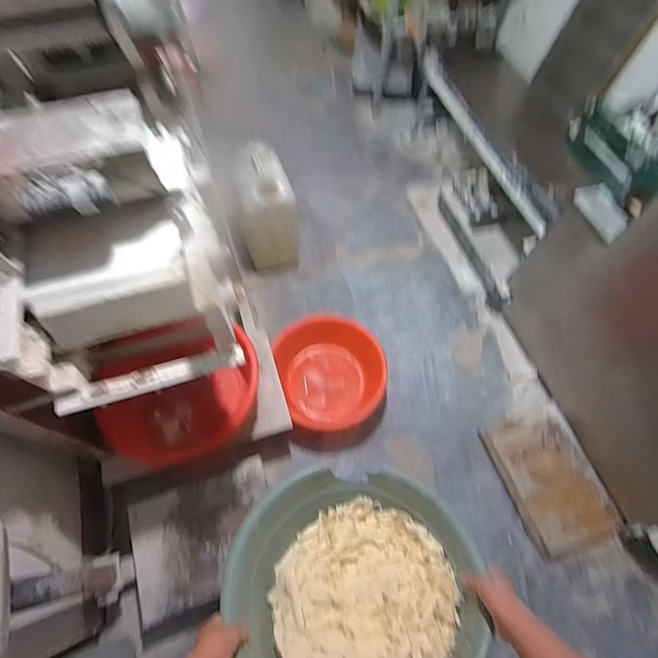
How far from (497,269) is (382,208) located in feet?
2.243

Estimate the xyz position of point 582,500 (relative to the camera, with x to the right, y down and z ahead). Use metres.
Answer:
(0.910, 0.622, 1.338)

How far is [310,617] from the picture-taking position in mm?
660

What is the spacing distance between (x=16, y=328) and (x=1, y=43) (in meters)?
0.764

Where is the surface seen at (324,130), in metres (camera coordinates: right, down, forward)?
(-0.033, -1.203, 2.296)

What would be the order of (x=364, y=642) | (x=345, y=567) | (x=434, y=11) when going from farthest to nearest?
1. (x=434, y=11)
2. (x=345, y=567)
3. (x=364, y=642)

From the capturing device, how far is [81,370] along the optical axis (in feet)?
2.565

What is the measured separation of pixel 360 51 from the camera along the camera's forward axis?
90.21 inches

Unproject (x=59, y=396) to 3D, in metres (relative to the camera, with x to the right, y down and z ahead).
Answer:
(-0.558, 0.140, 0.747)

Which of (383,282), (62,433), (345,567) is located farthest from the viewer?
(383,282)

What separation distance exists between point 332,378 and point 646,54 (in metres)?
1.710

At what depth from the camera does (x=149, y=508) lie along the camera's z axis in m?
1.105

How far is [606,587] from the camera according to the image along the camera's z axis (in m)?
1.228

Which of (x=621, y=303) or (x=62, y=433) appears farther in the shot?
(x=621, y=303)

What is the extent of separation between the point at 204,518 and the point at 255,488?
0.567ft

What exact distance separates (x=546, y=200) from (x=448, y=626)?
1.456m

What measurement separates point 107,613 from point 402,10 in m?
2.779

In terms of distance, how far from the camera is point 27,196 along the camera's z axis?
60.9 cm

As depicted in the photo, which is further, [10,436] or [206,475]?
[206,475]

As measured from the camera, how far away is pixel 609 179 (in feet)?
3.797

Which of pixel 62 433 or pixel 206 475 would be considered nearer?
pixel 62 433

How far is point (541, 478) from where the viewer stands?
137.2cm

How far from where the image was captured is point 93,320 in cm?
69.9
